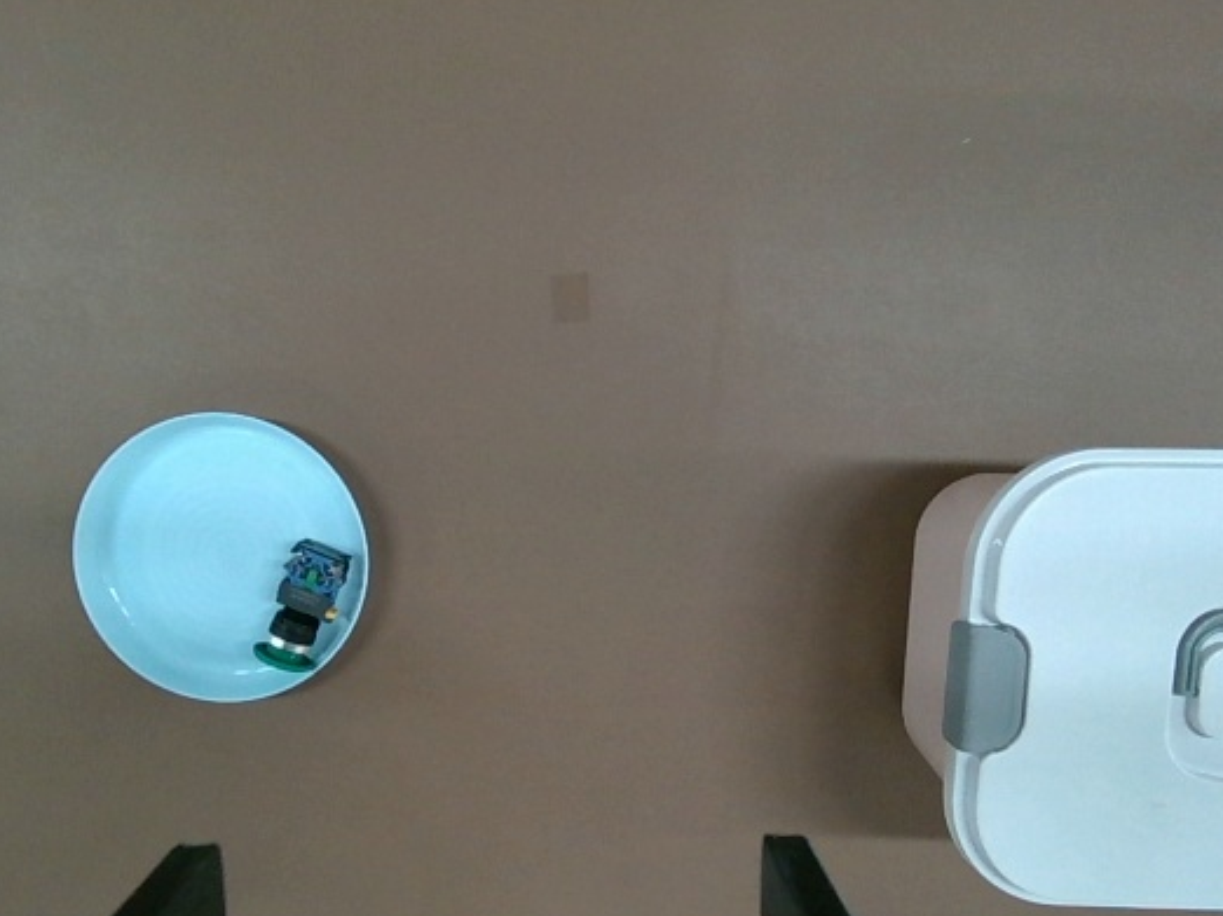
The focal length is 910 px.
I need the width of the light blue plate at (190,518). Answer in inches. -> 7.1 inches.
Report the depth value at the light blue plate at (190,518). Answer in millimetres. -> 577 millimetres.
